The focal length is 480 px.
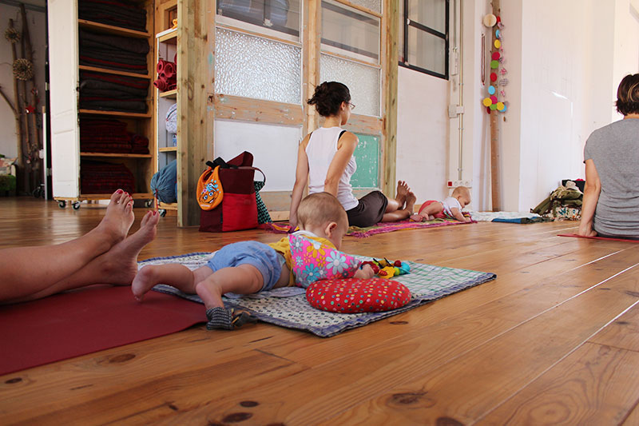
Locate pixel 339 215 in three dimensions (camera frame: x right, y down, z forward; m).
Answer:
(0.06, 0.01, 1.44)

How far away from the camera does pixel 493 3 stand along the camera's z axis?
581cm

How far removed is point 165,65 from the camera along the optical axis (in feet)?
13.5

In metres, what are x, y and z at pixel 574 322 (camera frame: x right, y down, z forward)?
(0.58, 0.25, 1.09)

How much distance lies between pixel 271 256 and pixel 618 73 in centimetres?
807

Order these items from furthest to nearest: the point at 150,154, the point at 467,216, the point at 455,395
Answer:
the point at 150,154 > the point at 467,216 > the point at 455,395

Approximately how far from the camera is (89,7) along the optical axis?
191 inches

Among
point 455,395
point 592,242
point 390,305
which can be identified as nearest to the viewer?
point 455,395

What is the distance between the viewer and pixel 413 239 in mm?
2805

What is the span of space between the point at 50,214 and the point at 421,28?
4.30 m

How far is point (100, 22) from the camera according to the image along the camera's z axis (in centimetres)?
490

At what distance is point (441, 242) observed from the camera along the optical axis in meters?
2.67

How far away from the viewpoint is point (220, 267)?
1.32 meters

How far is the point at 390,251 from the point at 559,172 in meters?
5.46

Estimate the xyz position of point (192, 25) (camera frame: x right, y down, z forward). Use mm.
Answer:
(-892, -1309, 3354)

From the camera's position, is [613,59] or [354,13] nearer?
[354,13]

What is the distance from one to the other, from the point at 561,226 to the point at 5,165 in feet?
27.8

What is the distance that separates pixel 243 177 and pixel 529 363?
2.51 metres

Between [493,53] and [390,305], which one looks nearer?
[390,305]

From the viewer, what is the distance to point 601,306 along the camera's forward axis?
48.7 inches

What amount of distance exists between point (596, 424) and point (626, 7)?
880 cm

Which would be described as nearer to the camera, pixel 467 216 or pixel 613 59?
pixel 467 216

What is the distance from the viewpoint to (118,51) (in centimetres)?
512
